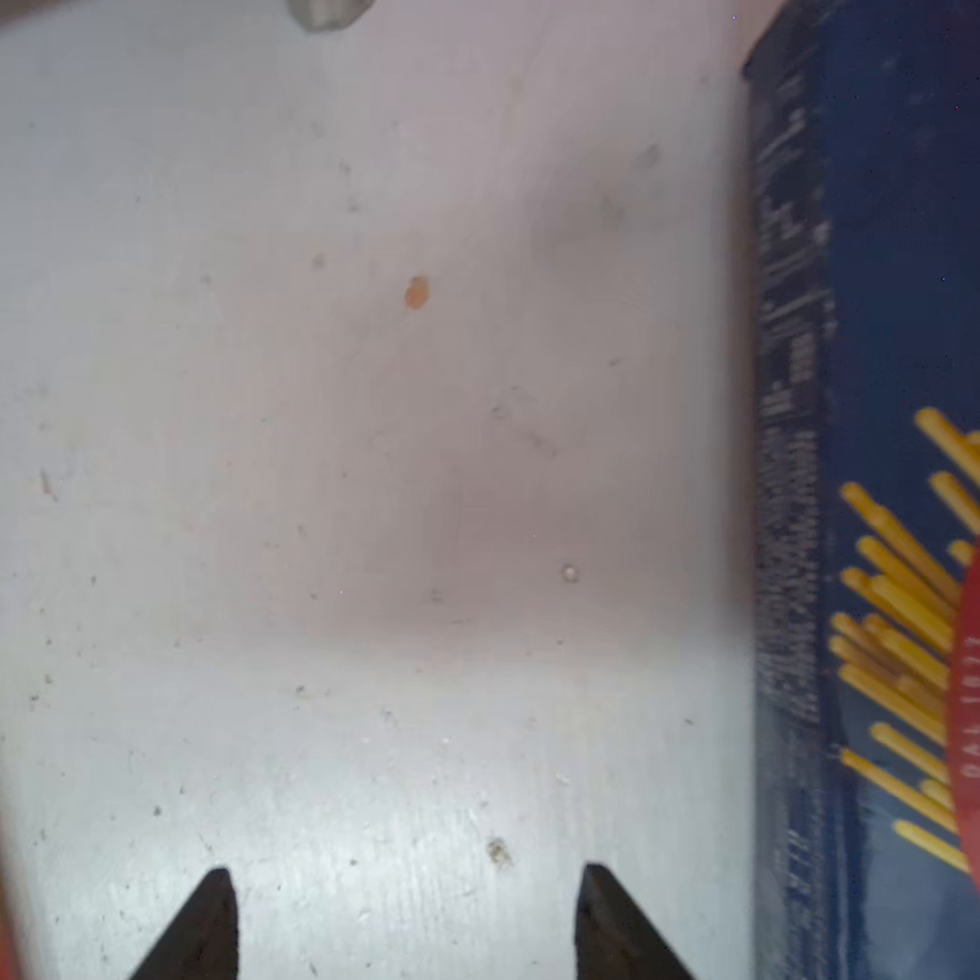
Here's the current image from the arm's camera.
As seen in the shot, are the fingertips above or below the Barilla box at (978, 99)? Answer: In the shot, the fingertips are below the Barilla box at (978, 99).
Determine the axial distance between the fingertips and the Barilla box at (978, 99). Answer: 79 millimetres in the pointing direction.
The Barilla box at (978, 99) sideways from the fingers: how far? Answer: From here, 105 millimetres to the right.
